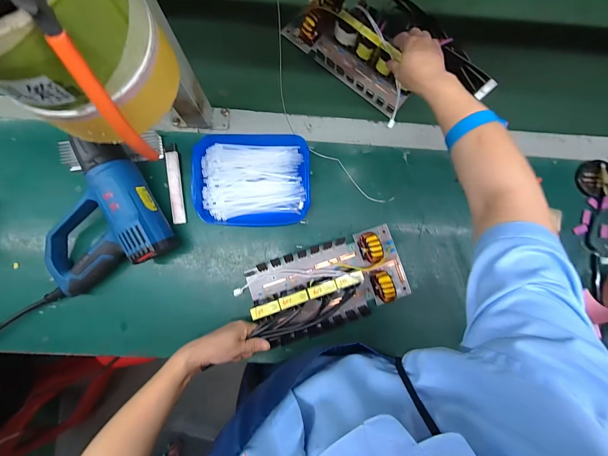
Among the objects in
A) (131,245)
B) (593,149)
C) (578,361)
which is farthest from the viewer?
(593,149)

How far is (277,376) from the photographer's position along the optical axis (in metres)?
0.31

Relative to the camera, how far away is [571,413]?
0.510 feet

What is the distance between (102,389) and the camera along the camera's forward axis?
3.506 ft

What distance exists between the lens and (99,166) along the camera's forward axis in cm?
40.8

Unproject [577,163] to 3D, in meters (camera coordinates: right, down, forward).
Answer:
(0.511, -0.121, 0.531)

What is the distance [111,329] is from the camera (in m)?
0.47

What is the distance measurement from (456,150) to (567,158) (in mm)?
379

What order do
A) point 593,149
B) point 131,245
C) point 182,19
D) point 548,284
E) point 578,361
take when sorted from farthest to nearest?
point 593,149 → point 182,19 → point 131,245 → point 548,284 → point 578,361

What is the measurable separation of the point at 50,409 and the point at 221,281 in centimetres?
110.3

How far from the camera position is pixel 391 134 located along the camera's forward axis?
1.743 feet

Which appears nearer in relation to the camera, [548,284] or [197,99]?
[548,284]

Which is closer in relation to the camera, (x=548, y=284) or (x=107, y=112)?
(x=107, y=112)

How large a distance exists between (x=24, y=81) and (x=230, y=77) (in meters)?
0.38

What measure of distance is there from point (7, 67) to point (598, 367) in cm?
39.0

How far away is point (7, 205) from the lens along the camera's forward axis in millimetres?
486

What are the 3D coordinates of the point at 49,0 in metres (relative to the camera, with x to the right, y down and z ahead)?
(-0.128, -0.115, 0.144)

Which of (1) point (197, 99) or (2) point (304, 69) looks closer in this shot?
(1) point (197, 99)

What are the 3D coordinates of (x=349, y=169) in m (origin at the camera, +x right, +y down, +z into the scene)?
(0.084, -0.109, 0.527)

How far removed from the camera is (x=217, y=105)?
51.3 cm

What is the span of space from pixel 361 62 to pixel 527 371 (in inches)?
21.23

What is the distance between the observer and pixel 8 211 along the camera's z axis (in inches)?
19.06

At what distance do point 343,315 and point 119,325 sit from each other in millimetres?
377
